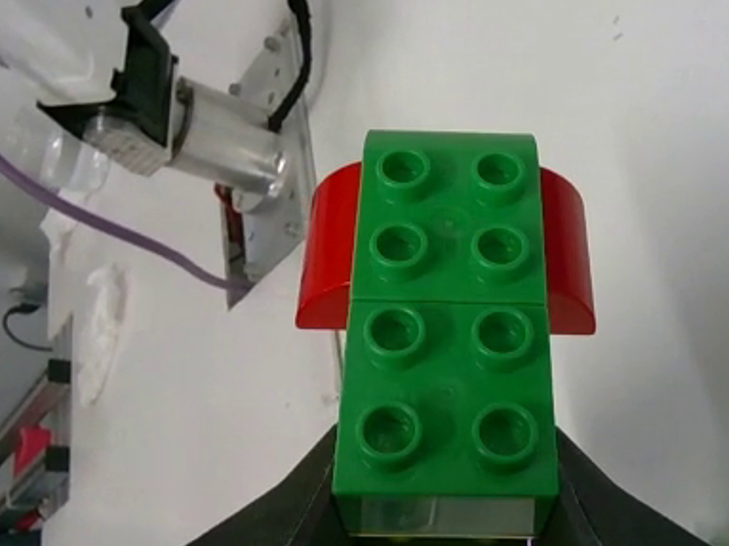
Q: Would you say the spot at (334, 153) is behind the spot at (80, 499), depth-wise, from the camera's view? (yes/no)
A: no
Q: Which object lies further away from the lens, the spot at (103, 134) or the spot at (130, 204)?
A: Looks like the spot at (130, 204).
Q: how far away is the spot at (54, 463) from the camera in this shot
A: That's 874 millimetres.
Q: Give me the depth of the spot at (716, 402).
A: 272 millimetres or so.
